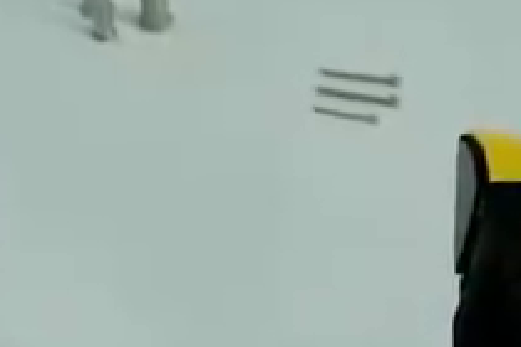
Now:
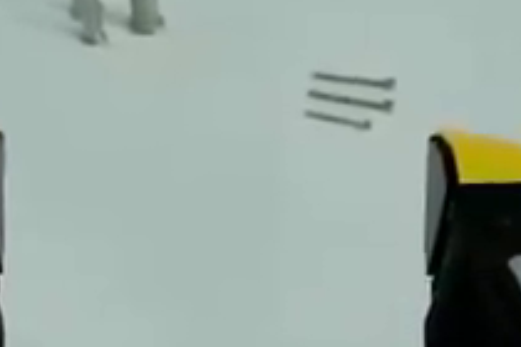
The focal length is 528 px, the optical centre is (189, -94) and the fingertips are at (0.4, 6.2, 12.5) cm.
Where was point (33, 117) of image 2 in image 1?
[40, 111]
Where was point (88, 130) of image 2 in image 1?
[98, 123]
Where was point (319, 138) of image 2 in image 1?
[326, 134]
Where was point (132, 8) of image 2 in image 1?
[142, 6]
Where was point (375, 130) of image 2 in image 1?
[382, 125]
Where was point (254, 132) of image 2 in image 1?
[263, 127]
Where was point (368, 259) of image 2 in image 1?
[375, 256]
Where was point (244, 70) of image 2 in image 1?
[253, 67]
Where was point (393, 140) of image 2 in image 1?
[400, 135]
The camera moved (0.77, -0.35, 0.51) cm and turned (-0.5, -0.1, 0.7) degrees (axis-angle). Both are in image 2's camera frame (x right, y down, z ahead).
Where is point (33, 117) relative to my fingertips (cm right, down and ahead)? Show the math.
Match in image 1: (40, 111)
Lens distortion: too large to triangulate
Depth by eye ≈ 28.7 cm
Right of the camera ≈ -9.3 cm
Down from the camera ≈ 12.6 cm
From the fingertips = (right, down, depth) − fingertips = (-9.3, 12.6, 28.7) − (0.4, 6.2, 12.5) = (-9.7, 6.4, 16.2) cm
Between the fingers? no
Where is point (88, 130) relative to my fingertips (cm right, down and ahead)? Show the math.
Match in image 1: (98, 123)
Lens distortion: too large to triangulate
Depth by eye ≈ 27.9 cm
Right of the camera ≈ -5.8 cm
Down from the camera ≈ 12.8 cm
From the fingertips = (right, down, depth) − fingertips = (-5.8, 12.8, 27.9) − (0.4, 6.2, 12.5) = (-6.2, 6.6, 15.4) cm
Between the fingers? no
